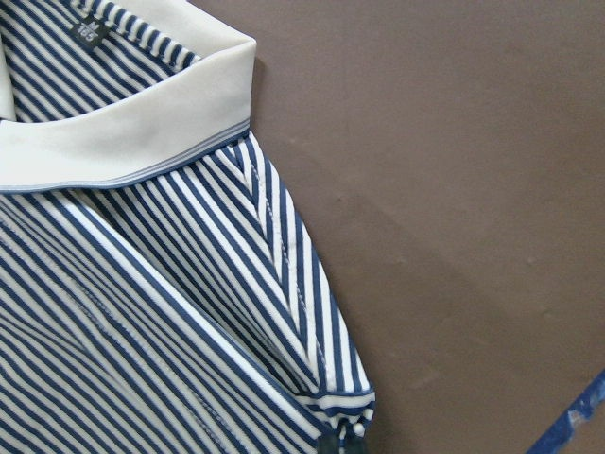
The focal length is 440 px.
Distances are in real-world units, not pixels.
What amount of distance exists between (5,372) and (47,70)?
0.141 meters

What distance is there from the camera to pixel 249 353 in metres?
0.175

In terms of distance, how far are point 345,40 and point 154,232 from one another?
0.411 ft

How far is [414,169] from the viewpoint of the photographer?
0.201m

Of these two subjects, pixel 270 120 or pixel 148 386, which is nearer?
pixel 148 386

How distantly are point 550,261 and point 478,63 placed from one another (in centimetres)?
9.5

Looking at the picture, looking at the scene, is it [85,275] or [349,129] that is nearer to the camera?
[85,275]

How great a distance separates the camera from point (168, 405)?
0.580 feet

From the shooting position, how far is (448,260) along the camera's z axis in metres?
0.198

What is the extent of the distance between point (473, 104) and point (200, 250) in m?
0.139

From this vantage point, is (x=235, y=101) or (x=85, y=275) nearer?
(x=85, y=275)

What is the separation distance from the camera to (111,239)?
7.03 inches

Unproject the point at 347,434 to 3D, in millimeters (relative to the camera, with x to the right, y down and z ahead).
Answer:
(16, 76, 159)

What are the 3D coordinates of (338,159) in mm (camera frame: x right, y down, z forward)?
(16, -31, 204)

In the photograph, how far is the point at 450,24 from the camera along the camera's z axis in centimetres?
20.3

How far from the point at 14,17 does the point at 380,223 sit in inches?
8.07

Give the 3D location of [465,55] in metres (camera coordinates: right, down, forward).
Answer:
(0.075, -0.079, 0.201)

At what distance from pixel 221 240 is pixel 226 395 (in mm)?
63

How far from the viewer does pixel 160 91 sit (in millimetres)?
193

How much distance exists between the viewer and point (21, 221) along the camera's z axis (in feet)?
0.606

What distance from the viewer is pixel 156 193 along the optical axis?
19.4cm
